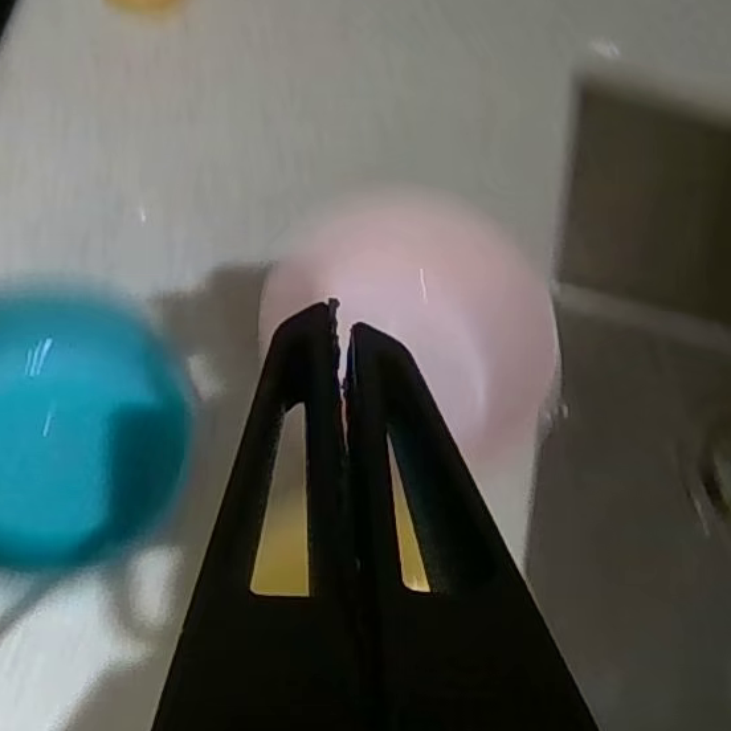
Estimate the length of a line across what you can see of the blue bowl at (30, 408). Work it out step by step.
Actual span ≈ 10.3 cm
Opposite edges: (30, 286), (30, 570)
Apparent span = 570 − 286 = 284 px
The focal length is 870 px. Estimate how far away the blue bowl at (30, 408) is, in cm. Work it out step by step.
Distance = focal length × actual span ÷ apparent span = 870 × 10.3 ÷ 284 = 31.6 cm
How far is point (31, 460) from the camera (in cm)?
31.2
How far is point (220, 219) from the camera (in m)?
0.362
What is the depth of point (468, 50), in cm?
42.3
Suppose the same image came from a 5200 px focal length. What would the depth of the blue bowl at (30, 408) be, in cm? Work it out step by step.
Distance = focal length × actual span ÷ apparent span = 5200 × 10.3 ÷ 284 = 188.6 cm
